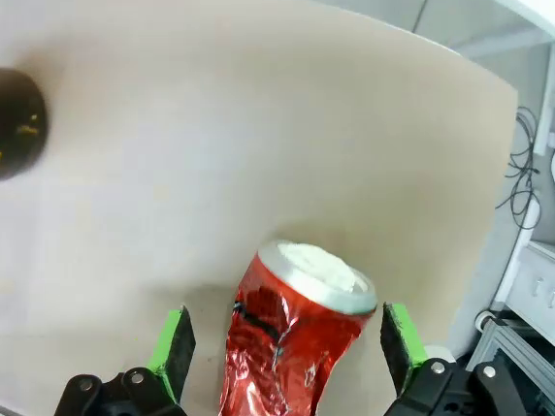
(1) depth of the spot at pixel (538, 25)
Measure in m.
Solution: 0.15m
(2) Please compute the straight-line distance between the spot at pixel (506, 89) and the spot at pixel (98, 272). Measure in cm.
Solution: 23cm
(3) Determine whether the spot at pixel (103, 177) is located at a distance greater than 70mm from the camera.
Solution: yes
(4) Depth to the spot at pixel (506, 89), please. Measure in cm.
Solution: 15cm
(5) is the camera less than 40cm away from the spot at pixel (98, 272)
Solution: yes
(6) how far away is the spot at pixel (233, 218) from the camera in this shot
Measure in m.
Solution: 0.16m
